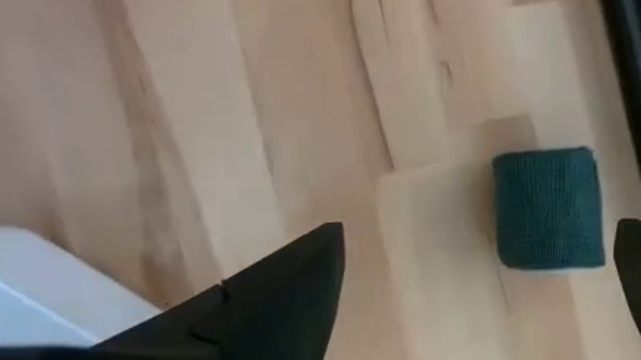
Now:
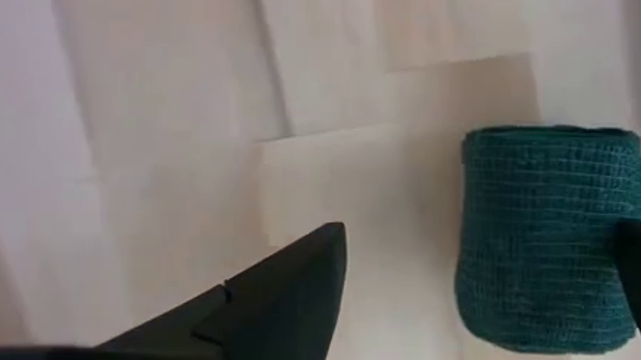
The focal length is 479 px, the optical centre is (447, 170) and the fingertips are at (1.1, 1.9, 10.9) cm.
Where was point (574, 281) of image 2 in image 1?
[559, 223]
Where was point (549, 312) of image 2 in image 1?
[547, 242]
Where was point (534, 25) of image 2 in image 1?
[531, 96]
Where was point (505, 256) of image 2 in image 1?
[520, 217]
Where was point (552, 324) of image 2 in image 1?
[550, 249]
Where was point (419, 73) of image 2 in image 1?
[468, 129]
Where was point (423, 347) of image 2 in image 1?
[480, 290]
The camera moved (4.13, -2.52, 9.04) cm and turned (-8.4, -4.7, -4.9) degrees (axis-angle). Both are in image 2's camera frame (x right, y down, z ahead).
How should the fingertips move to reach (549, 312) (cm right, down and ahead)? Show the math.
In image 1: (547, 242)
Lens distortion: small
Corrected for the turn = (547, 242) rotated by (8.4, 4.7, 4.9) degrees = (584, 182)
Parallax in y = 182 - 312 = -130 px
Pixels from centre = 182 - 170 = 12 px
Depth = (focal length * move down - pixels from centre * move ahead) / parallax = (479 * (-2.52) - 12 * 9.04) / (-130) = (-1207.08 - 108.48) / (-130) = -1315.56 / (-130) = 10.1 cm
Right of the camera = (x - centre x) * depth / focal length = (549 - 447) * 10.1 / 479 = 2.2 cm
Down from the camera = (y - centre y) * depth / focal length = (312 - 170) * 10.1 / 479 = 3.0 cm
From the fingertips = (right, down, depth) - fingertips = (2.2, 3.0, 10.1) - (1.1, 1.9, 10.9) = (1.1, 1.1, -0.8) cm
Would the fingertips close on that exact spot? yes
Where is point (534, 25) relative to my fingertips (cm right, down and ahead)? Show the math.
In image 1: (531, 96)
Lens distortion: small
Corrected for the turn = (531, 96) rotated by (8.4, 4.7, 4.9) degrees = (585, 30)
Parallax in x = 585 - 534 = 51 px
Pixels from centre = 585 - 447 = 138 px
Depth = (focal length * move right - pixels from centre * move ahead) / parallax = (479 * 4.13 - 138 * 9.04) / 51 = (1978.27 - 1247.52) / 51 = 730.75 / 51 = 14.3 cm
Right of the camera = (x - centre x) * depth / focal length = (534 - 447) * 14.3 / 479 = 2.6 cm
Down from the camera = (y - centre y) * depth / focal length = (25 - 170) * 14.3 / 479 = -4.3 cm
From the fingertips = (right, down, depth) - fingertips = (2.6, -4.3, 14.3) - (1.1, 1.9, 10.9) = (1.5, -6.2, 3.4) cm
Would the fingertips close on that exact spot? no
